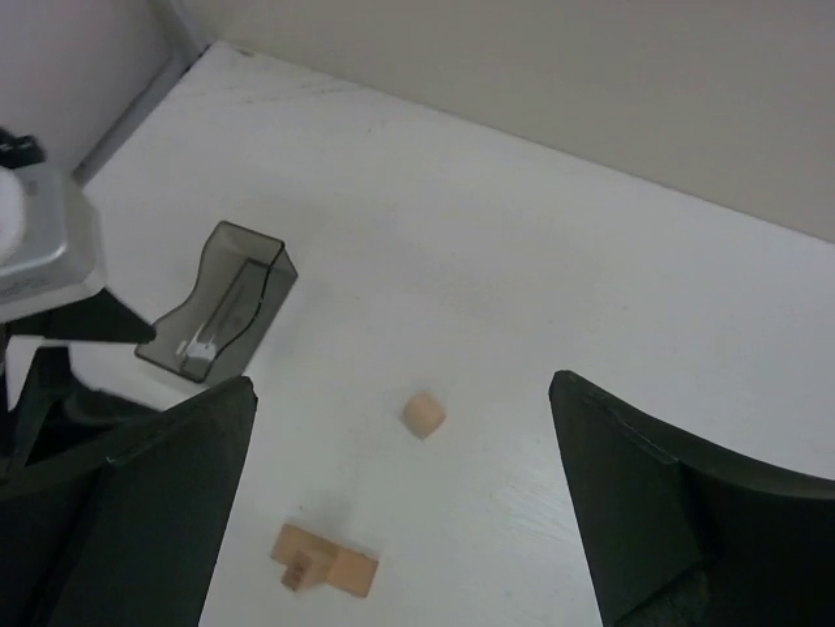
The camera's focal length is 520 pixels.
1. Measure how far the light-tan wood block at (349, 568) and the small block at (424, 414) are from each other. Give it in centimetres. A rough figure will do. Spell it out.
Fifteen centimetres.
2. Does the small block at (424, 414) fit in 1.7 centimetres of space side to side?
No.
